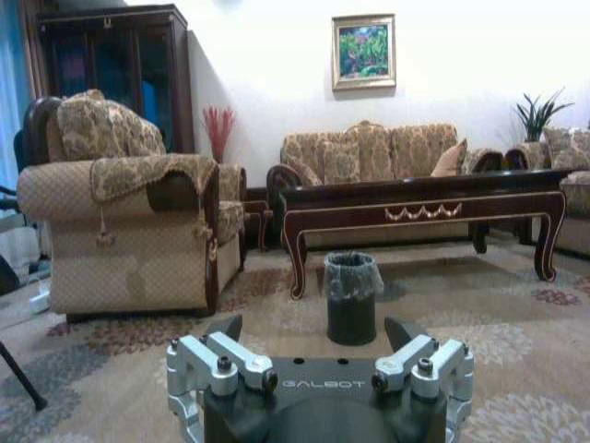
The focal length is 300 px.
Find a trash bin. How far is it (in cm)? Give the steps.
Position in the image: (353, 281)
Edges: (327, 298), (374, 298)
Apparent size = 374 - 327 = 47 px
Actual size ≈ 20.0 cm
Distance = focal length × actual size / apparent size = 300 × 20.0 / 47 = 127.7 cm
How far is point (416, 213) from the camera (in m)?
1.756
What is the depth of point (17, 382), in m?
1.169
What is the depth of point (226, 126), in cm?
369.5
